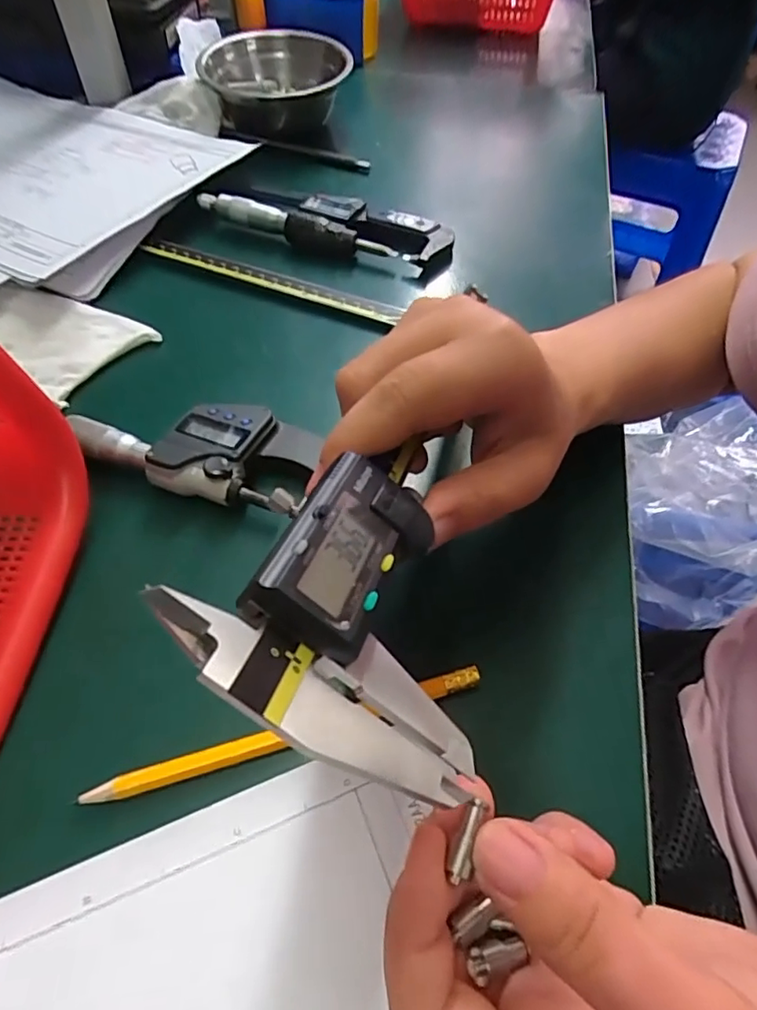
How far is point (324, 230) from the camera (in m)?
0.404
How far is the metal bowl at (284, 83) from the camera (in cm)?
49.6
